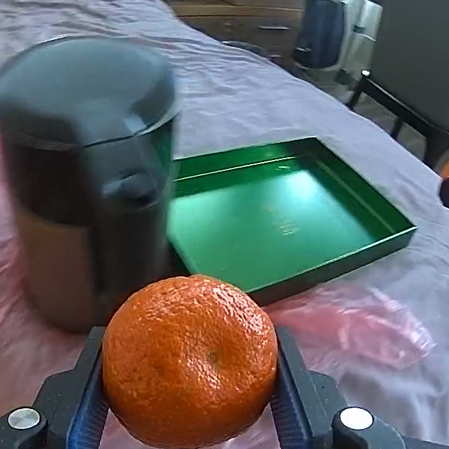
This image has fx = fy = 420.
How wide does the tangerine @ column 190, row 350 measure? For the tangerine @ column 190, row 350, the width is 4.1 cm.
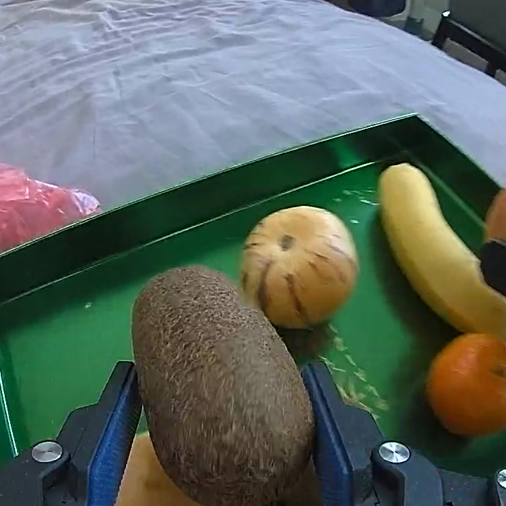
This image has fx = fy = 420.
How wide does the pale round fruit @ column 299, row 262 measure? For the pale round fruit @ column 299, row 262, the width is 5.0 cm.
